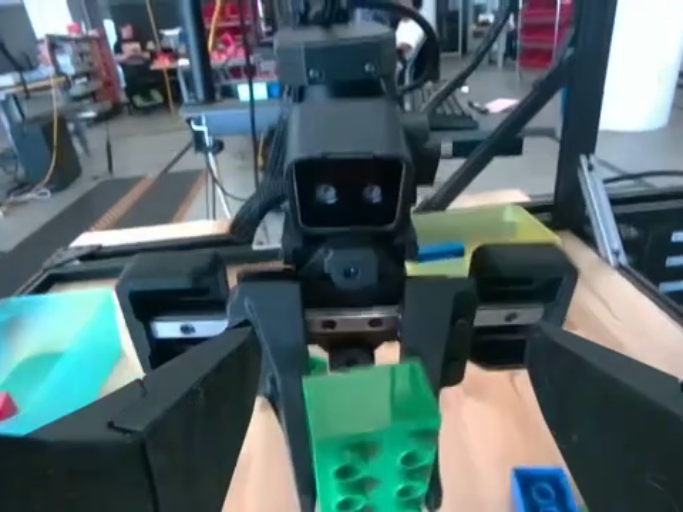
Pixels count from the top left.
What lateral offset separates the green block at (370, 427) from the gripper's fingertips, in millimeters?
6 left
Camera frame question: should the TCP go up or down to point at the green block at (370, 427)?
down
